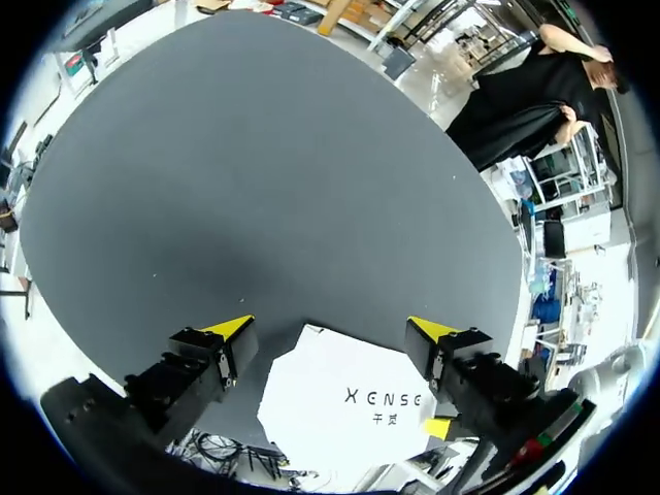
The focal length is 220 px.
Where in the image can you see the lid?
(351, 396)

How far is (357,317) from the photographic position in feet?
0.84

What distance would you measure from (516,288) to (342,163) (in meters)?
0.68

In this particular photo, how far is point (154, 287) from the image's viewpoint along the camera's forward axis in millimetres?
165

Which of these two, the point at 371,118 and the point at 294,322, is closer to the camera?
the point at 294,322

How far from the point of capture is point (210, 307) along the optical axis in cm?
18.9

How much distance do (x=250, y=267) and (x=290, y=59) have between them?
1.174 feet

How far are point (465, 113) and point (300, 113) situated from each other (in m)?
0.90

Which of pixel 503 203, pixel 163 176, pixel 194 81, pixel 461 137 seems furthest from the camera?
pixel 503 203

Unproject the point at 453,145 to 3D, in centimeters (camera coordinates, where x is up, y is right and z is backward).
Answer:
(23.6, 29.6, -43.4)

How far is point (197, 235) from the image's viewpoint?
0.19 m

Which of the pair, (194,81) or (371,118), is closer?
(194,81)

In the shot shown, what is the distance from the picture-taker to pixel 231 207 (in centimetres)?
21.3

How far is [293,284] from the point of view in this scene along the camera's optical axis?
0.23 meters

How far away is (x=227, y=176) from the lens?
0.707 feet

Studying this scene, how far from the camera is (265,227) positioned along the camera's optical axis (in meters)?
0.23

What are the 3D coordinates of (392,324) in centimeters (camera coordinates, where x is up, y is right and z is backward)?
(-11.2, 8.3, -27.5)
